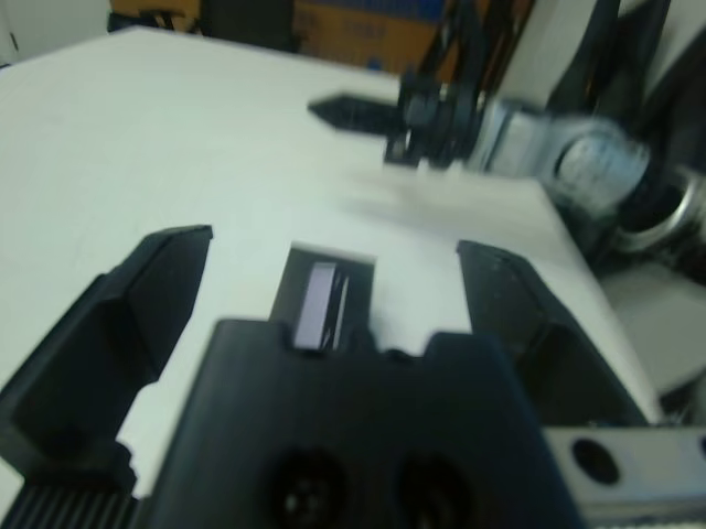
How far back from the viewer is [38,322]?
19.1 centimetres

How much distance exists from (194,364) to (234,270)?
0.08 meters

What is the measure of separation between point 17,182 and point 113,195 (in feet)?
0.28

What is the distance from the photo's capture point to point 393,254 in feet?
0.92

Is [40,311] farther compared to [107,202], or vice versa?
[107,202]

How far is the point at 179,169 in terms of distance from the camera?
324 mm

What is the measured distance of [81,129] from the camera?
13.90 inches

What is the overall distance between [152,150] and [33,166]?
10.3 cm

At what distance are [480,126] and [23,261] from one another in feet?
1.15

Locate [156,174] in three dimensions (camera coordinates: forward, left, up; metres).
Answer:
(0.312, 0.170, 0.087)

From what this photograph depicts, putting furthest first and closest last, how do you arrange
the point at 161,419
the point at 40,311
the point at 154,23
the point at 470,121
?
the point at 154,23
the point at 470,121
the point at 40,311
the point at 161,419

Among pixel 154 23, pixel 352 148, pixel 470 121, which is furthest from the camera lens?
pixel 154 23

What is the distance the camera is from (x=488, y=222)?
0.34 m

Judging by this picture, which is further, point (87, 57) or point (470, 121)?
point (87, 57)

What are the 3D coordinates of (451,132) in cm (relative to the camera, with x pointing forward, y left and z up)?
(26.1, -9.5, 10.7)

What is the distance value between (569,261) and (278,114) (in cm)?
39.2

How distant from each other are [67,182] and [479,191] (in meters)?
0.42

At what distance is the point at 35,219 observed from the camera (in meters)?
0.25

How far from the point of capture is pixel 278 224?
0.28 meters

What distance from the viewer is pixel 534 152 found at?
26.0cm

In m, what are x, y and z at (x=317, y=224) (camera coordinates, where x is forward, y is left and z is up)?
(0.293, 0.015, 0.037)

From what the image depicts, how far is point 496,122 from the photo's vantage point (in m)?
0.25

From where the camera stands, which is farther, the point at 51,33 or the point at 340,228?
the point at 51,33
